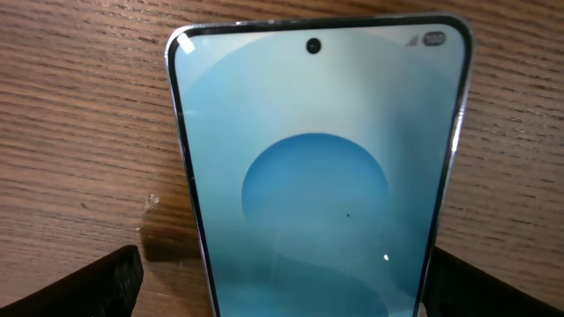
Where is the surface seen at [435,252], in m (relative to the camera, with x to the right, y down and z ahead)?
(0.047, 0.029, 0.087)

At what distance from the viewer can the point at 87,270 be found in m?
0.072

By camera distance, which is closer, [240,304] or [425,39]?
[425,39]

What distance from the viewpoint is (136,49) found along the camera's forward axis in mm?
75

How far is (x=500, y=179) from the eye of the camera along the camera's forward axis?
0.086 meters

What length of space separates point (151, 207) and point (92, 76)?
43 millimetres

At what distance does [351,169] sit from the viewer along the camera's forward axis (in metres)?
0.075

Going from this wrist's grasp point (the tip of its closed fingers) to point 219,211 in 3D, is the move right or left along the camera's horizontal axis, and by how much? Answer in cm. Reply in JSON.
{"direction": "left", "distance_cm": 1.7}

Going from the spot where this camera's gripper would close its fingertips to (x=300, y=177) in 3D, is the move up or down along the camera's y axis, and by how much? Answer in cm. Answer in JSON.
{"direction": "up", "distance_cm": 2.9}

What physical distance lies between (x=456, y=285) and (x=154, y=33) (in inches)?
4.11

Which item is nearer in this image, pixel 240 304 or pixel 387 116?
pixel 387 116

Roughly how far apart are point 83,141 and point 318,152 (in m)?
0.071

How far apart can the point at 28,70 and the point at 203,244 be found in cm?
6.9

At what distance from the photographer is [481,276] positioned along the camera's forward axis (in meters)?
0.071

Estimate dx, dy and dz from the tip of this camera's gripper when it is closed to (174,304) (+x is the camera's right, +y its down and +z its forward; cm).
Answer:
(-4.1, 2.3, 1.6)

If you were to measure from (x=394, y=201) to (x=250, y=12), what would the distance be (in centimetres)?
6.2

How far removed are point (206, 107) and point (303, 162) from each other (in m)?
0.028

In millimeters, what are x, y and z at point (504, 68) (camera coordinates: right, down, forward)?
(58, -24, 74)

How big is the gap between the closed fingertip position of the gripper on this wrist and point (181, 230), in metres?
0.035

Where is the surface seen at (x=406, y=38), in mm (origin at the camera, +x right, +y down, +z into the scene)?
(28, -27, 64)

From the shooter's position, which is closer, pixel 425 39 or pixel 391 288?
pixel 425 39

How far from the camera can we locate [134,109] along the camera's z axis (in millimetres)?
82

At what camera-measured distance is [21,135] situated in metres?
0.086

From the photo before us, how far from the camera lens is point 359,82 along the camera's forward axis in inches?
2.66

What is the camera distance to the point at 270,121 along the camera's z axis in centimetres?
7.2
